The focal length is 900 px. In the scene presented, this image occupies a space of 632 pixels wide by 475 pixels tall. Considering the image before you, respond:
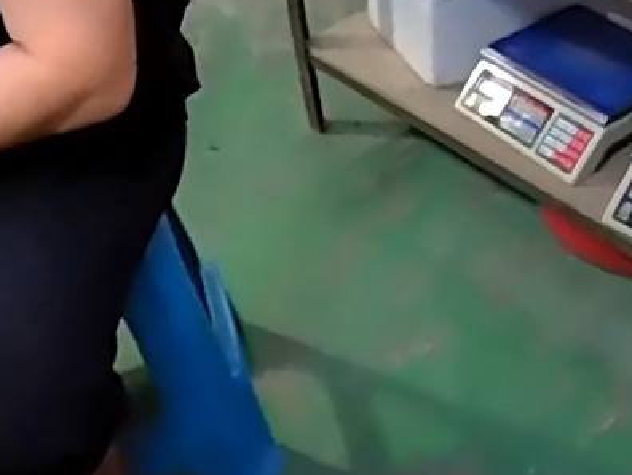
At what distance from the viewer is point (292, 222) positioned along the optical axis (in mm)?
1780

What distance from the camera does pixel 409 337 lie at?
1356 millimetres

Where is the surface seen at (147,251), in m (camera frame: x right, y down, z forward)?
(-0.191, 0.014, 1.066)

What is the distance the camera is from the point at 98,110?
28.63 inches

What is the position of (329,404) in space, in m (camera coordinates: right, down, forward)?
(0.022, 0.234, 1.300)

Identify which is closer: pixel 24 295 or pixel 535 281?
pixel 24 295

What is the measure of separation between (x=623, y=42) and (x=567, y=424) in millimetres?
569

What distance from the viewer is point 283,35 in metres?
1.89

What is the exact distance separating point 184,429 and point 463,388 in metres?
0.40

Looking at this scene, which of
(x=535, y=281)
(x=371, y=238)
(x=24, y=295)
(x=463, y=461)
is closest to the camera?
(x=24, y=295)

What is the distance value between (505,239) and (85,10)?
0.92m

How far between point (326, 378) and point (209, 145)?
2.025 feet

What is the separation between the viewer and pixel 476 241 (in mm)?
1452

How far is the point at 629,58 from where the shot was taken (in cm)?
130.7

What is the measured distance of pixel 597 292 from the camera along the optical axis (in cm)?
135.5

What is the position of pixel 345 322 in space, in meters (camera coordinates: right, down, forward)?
(0.048, 0.131, 1.408)

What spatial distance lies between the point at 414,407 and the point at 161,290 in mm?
420

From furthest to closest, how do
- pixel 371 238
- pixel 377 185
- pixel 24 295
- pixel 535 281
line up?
pixel 377 185
pixel 371 238
pixel 535 281
pixel 24 295

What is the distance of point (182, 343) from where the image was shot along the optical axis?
1.14 meters

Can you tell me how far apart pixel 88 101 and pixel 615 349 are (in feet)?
2.92

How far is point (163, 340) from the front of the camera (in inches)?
44.02

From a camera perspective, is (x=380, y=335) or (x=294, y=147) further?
(x=294, y=147)

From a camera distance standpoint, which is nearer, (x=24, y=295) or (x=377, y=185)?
(x=24, y=295)
